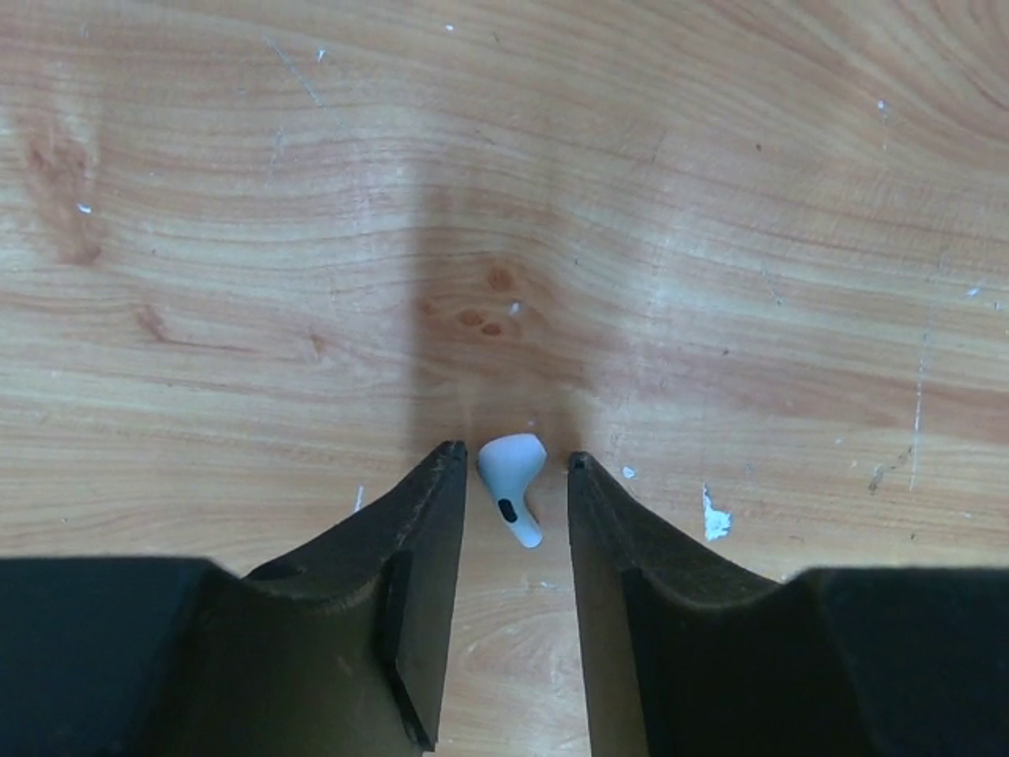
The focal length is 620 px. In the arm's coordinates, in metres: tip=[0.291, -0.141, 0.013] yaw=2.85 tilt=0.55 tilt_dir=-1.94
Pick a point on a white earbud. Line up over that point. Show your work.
White earbud: pixel (510, 461)
Spot straight below the gripper: (511, 459)
Gap right in the picture ~ -0.001 m
Gap up in the picture ~ 0.000 m
Picture right, in the arm's axes = (cos(yaw), sin(yaw)) = (cos(2.85), sin(2.85)) = (-0.958, 0.287)
Picture up, in the arm's axes = (-sin(yaw), cos(yaw)) = (-0.287, -0.958)
Move = gap right * picture right + gap up * picture up = -0.001 * (-0.958, 0.287) + 0.000 * (-0.287, -0.958) = (0.001, 0.000) m
Target = tip + move = (0.291, -0.141) + (0.001, 0.000) = (0.292, -0.141) m
Distance to move = sqrt(0.001**2 + 0.000**2) = 0.001 m
Lined up already (within 0.02 m)? 0.001 < 0.02, so yes
